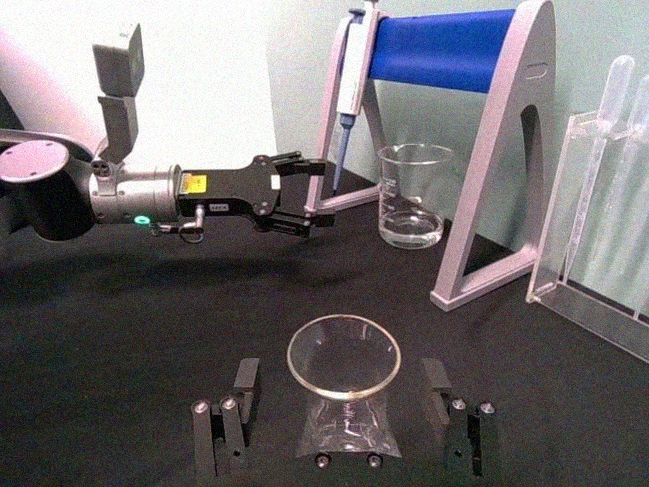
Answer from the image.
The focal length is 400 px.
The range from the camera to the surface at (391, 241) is 20.7 inches.
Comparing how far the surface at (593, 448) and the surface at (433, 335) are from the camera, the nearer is the surface at (593, 448).
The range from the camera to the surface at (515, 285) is 17.2 inches.
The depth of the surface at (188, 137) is 40.3 inches.
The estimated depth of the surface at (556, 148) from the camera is 16.2 inches.
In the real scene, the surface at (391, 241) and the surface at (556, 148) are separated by 8.4 inches, point to point.
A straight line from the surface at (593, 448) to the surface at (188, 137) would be 39.7 inches long.
